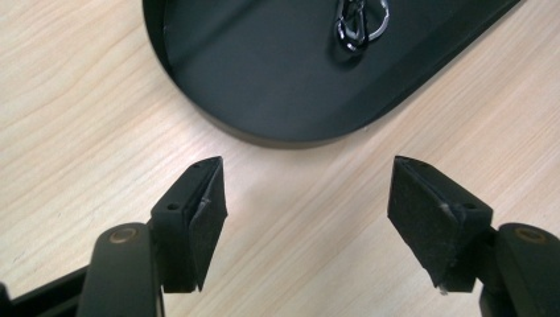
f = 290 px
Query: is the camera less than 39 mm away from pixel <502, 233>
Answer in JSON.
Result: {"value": false}
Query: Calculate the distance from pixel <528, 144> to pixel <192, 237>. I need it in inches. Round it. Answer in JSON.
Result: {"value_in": 9}
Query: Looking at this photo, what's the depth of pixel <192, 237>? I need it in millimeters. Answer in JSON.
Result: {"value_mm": 70}
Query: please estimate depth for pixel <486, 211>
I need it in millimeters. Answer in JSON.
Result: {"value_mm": 67}
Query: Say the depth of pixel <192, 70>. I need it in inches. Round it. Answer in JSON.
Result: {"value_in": 7}
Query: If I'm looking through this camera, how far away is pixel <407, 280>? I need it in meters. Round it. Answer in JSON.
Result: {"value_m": 0.17}
